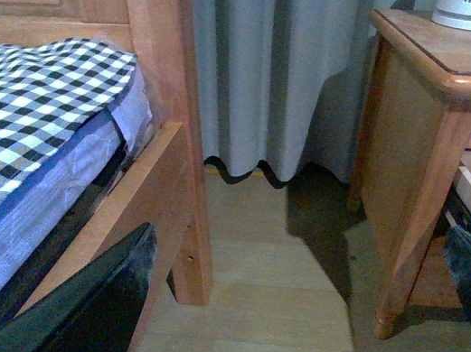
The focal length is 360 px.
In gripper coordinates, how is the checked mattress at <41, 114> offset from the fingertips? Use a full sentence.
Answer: In gripper coordinates, the offset from the fingertips to the checked mattress at <41, 114> is 184 millimeters to the left, 37 millimeters down and 183 millimeters forward.
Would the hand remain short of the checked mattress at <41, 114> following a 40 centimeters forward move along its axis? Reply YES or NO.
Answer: NO
